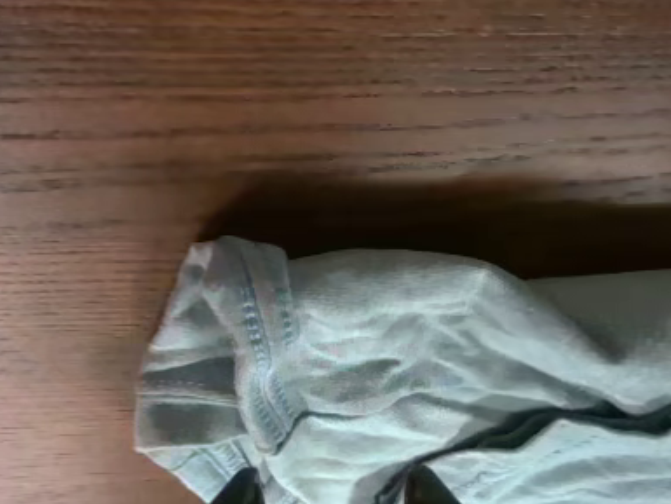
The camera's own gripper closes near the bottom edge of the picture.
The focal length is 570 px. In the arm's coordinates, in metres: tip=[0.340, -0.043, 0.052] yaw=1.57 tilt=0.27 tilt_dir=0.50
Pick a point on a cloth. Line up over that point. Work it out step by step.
Cloth: pixel (642, 414)
Spot straight below the gripper: (312, 328)
Error right in the image ≈ 0.088 m
Error up in the image ≈ -0.034 m
Image right, in the arm's axes = (cos(yaw), sin(yaw)) = (cos(1.57), sin(1.57)) = (0.001, 1.000)
Image up, in the arm's axes = (-sin(yaw), cos(yaw)) = (-1.000, 0.001)
Move = error right × image right + error up × image up = 0.088 × (0.001, 1.000) + (-0.034) × (-1.000, 0.001) = (0.034, 0.088) m
Target = tip + move = (0.340, -0.043) + (0.034, 0.088) = (0.374, 0.045) m
Distance to move = √(0.034² + 0.088²) = 0.094 m
Already lined up (within 0.02 m)? 0.094 ≥ 0.02, so no
